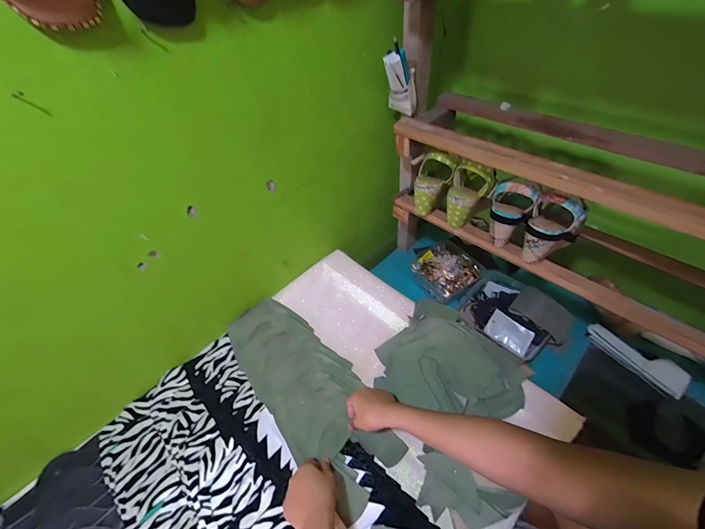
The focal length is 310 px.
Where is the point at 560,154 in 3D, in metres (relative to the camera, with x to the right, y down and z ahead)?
(0.502, -0.265, 0.756)

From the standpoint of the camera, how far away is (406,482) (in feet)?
1.670

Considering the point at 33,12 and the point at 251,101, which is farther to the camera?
the point at 251,101

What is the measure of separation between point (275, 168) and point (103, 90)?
285 mm

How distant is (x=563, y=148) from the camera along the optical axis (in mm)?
747

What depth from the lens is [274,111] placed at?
55.4cm

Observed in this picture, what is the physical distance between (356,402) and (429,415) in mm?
135

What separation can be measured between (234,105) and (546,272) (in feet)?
2.080

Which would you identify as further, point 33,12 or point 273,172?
point 273,172

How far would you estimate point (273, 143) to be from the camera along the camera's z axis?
58.2 centimetres

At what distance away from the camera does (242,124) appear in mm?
504

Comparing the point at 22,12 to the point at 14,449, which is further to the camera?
the point at 14,449

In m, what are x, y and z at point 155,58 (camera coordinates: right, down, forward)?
(-0.240, -0.251, 0.381)

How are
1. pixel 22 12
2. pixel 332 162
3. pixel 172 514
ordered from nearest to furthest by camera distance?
pixel 22 12
pixel 172 514
pixel 332 162

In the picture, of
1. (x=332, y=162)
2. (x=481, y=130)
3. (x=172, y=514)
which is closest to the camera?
(x=172, y=514)

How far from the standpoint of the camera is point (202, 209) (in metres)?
0.526

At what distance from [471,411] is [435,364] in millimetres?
96

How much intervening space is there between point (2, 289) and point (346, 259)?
0.625 m

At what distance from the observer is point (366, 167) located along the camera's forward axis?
80.9 centimetres

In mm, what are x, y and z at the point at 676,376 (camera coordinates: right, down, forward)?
(695, 240, 673)

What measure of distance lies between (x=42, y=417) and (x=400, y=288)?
81.2 centimetres

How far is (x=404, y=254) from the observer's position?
3.437 ft

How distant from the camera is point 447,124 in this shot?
75.7 cm
